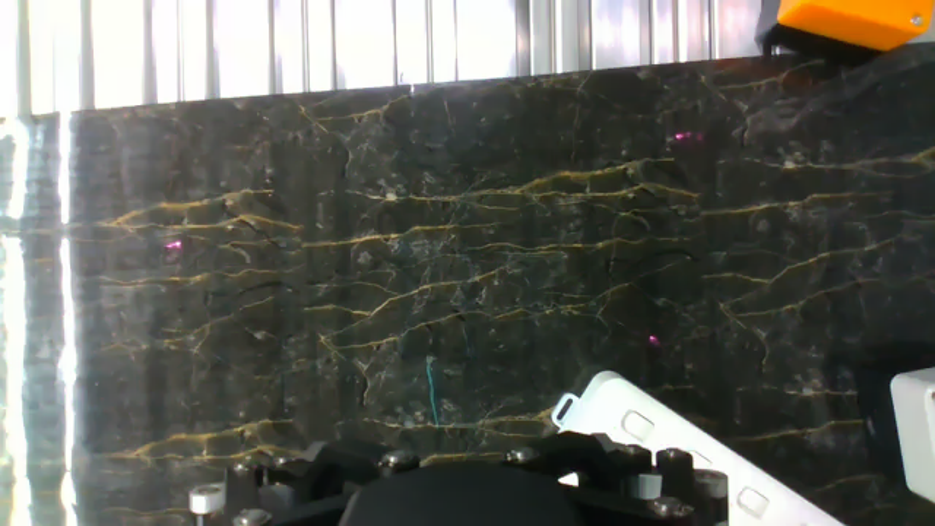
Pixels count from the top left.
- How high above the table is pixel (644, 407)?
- 1.0 inches
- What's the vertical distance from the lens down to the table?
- 16.3 inches
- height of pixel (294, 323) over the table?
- 0.0 inches
